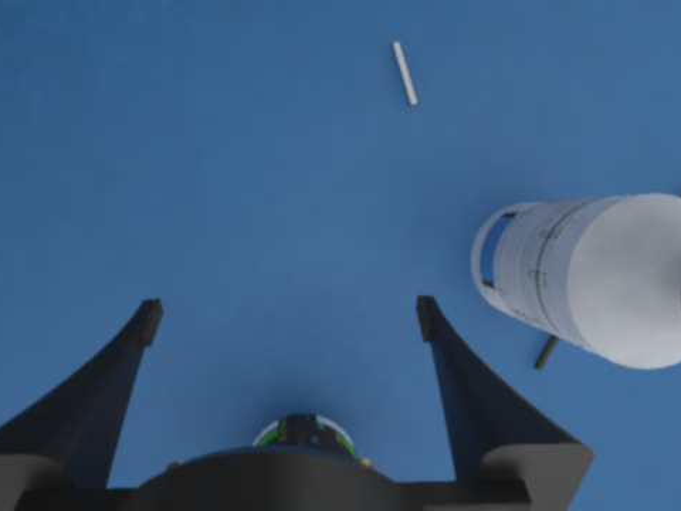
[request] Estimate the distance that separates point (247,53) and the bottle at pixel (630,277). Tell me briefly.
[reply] 22.7 cm
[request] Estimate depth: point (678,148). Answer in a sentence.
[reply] That's 31.7 cm.
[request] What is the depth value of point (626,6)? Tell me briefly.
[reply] 30.9 cm or so.
